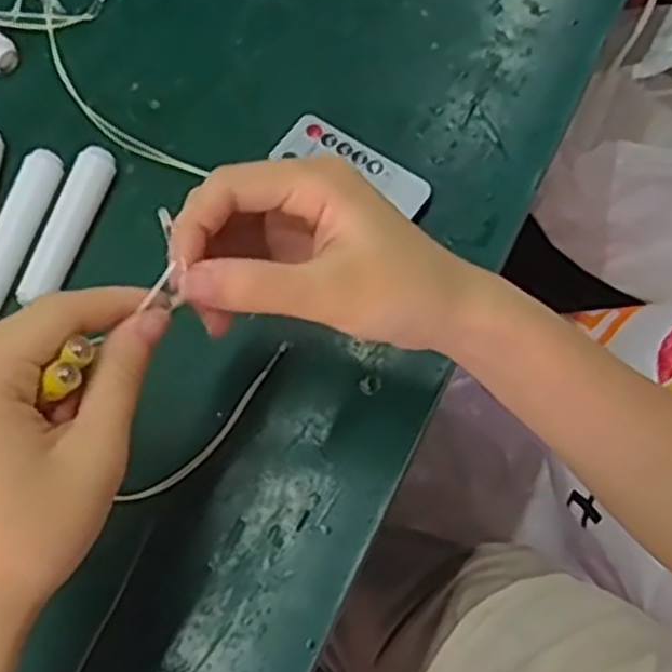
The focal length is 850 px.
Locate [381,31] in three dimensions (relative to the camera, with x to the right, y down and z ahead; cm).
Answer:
(2.7, -17.7, 49.6)

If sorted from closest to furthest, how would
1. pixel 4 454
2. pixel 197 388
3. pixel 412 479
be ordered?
pixel 4 454 < pixel 197 388 < pixel 412 479

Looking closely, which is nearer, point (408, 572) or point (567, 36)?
point (567, 36)

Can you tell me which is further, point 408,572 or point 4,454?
point 408,572

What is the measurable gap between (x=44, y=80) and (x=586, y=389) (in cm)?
34.2

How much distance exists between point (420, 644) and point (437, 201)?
337mm

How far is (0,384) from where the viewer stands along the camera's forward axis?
0.254 meters

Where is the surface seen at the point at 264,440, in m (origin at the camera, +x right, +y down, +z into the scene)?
(-0.034, 0.049, 0.401)

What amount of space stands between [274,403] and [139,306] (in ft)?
0.418

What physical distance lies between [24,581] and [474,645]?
0.389m

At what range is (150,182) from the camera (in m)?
0.454

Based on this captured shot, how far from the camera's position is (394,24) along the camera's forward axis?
49.9 centimetres

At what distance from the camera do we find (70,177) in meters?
0.443

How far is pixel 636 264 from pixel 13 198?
54.7cm

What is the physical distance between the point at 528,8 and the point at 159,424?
1.053ft

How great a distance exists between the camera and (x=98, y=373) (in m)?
0.280

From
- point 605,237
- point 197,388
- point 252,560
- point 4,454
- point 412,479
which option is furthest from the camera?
point 412,479

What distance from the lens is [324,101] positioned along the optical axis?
470mm

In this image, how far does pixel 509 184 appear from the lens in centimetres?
45.4

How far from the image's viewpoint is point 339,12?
1.647ft

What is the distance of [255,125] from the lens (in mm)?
466

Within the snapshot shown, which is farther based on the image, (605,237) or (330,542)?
(605,237)

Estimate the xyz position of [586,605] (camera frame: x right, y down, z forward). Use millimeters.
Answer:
(181, 195, 605)
